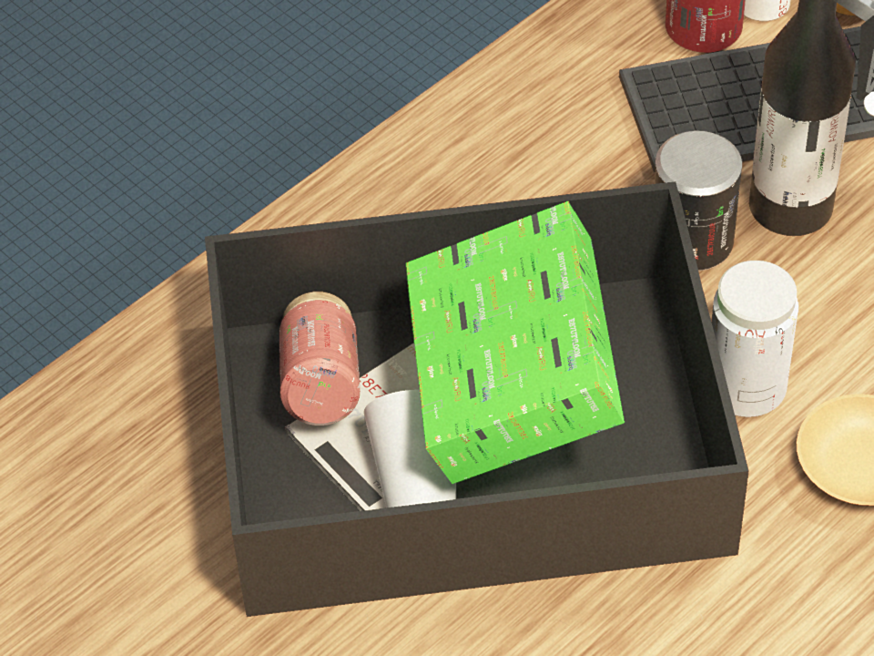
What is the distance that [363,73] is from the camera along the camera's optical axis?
3.474 metres

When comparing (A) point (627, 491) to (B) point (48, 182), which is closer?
(A) point (627, 491)

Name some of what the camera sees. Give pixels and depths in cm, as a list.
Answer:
- jar (756, 333): 197.1 cm
- box (512, 343): 191.9 cm

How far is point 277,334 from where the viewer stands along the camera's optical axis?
2129mm

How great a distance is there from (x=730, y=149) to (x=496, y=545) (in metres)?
0.424

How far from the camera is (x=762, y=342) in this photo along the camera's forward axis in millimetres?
1976

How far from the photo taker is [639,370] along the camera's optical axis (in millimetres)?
2094

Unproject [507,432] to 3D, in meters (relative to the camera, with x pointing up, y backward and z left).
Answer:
(-0.080, -1.886, -0.054)

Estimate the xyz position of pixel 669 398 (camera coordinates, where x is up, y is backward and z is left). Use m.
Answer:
(-0.060, -2.075, -0.197)

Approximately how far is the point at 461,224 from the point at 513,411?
0.805 ft

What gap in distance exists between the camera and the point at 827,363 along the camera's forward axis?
209.6cm

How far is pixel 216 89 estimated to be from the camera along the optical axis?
3463mm

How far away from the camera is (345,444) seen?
204.2 centimetres

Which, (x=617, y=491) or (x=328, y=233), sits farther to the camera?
(x=328, y=233)

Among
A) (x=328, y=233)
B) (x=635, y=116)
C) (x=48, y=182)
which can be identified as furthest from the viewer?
(x=48, y=182)

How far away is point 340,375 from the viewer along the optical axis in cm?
199.0

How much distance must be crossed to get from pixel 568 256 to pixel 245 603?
1.237ft

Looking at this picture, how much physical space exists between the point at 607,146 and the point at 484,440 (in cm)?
46.2
